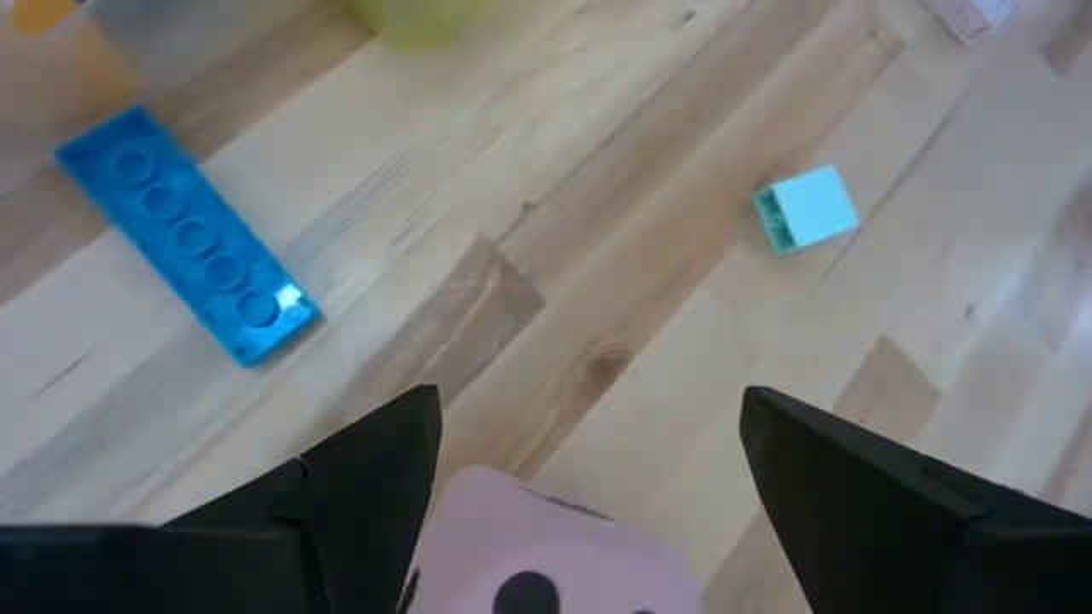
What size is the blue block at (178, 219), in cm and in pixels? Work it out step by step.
Actual size ≈ 9.7 cm
Opposite edges: (96, 127), (285, 340)
Size in the image = √((285 − 96)² + (340 − 127)²) = 285 px
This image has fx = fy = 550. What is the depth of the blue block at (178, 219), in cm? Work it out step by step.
Distance = focal length × actual size / size in the image = 550 × 9.7 / 285 = 18.7 cm
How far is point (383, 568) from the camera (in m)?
0.077
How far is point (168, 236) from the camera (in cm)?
18.8
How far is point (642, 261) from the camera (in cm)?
24.7
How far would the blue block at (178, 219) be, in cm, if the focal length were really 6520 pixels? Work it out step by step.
Distance = focal length × actual size / size in the image = 6520 × 9.7 / 285 = 221.9 cm
